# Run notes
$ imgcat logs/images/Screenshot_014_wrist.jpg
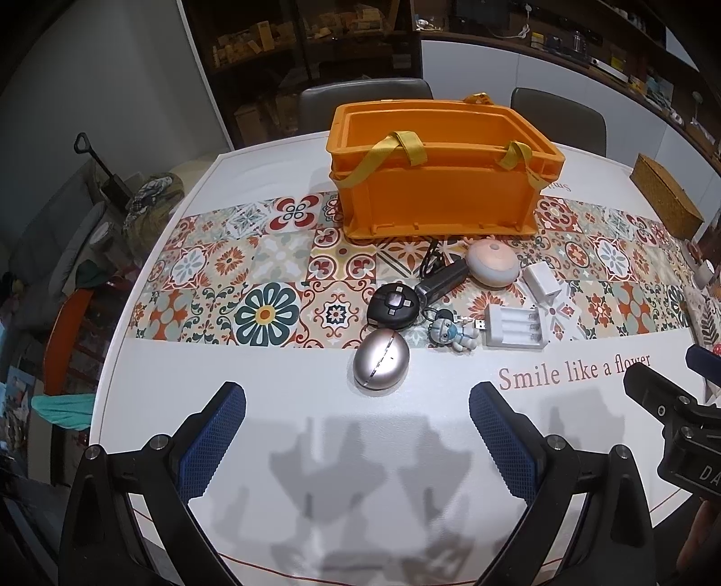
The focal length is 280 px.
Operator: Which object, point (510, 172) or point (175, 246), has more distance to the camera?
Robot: Point (175, 246)
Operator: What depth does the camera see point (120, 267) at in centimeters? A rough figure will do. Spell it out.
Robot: One hundred twenty-five centimetres
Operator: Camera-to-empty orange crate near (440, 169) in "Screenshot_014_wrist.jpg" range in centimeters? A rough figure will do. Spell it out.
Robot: Twenty-seven centimetres
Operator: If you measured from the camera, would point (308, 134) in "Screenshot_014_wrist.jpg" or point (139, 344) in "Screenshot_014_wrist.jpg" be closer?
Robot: Point (139, 344) in "Screenshot_014_wrist.jpg"
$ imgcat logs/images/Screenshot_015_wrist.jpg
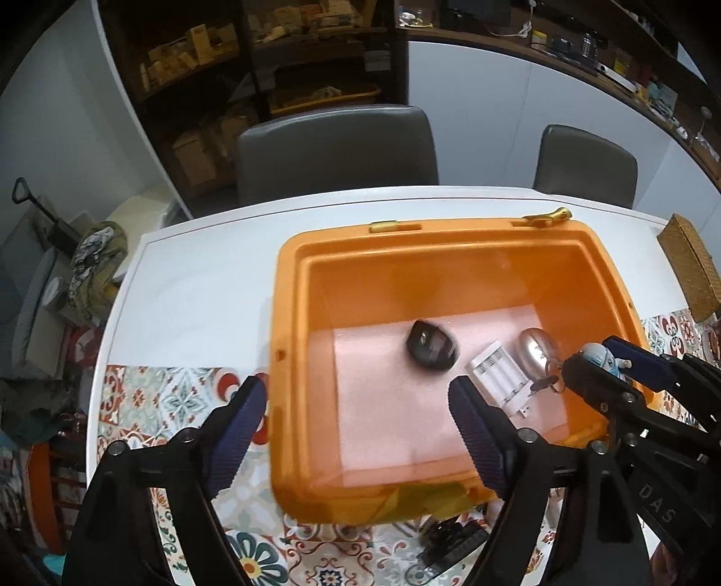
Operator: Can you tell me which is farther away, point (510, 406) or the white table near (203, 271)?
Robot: The white table near (203, 271)
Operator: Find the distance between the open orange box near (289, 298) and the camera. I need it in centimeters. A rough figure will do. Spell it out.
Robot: Eighteen centimetres
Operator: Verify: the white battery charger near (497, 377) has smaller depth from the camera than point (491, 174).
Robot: Yes
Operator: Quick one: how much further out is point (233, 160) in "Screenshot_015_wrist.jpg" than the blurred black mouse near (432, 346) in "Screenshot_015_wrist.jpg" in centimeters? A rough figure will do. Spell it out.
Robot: Sixty-two centimetres
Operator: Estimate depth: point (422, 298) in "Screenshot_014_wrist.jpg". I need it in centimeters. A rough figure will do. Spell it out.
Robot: Thirty centimetres
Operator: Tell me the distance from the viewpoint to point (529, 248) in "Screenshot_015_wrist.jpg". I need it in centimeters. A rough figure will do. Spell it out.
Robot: Twenty-one centimetres
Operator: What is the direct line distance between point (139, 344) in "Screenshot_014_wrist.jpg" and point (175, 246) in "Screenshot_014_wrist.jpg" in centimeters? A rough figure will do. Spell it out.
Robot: Twenty-one centimetres
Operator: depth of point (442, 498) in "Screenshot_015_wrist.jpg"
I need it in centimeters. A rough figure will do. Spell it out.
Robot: Ten centimetres
